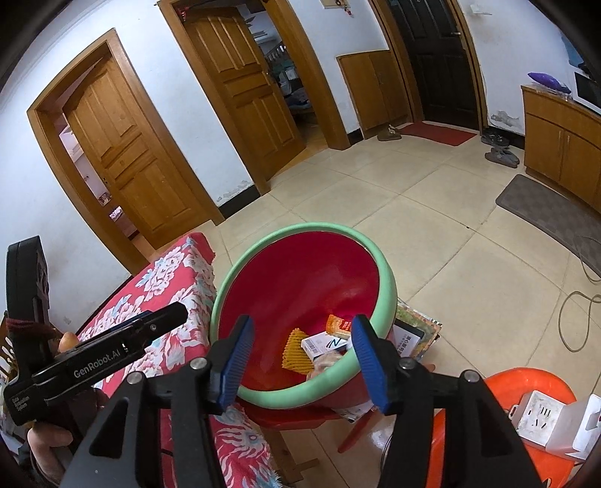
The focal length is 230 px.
With point column 304, row 384 as zero, what's the depth of point column 466, row 164 (cm)? Number only.
Answer: 97.5
How far off is point column 473, row 231 from whoever took this picture (cm)? Number only.
Answer: 80.4
From the camera, how far is point column 177, row 140 (cm)? Number only.
Answer: 132.6
how far point column 208, row 211 from point column 177, row 140
(in cm) Number only.
Answer: 63.9
What is the direct line distance between point column 304, row 384 and point column 221, row 222 (cm)? Number only.
Answer: 181.6
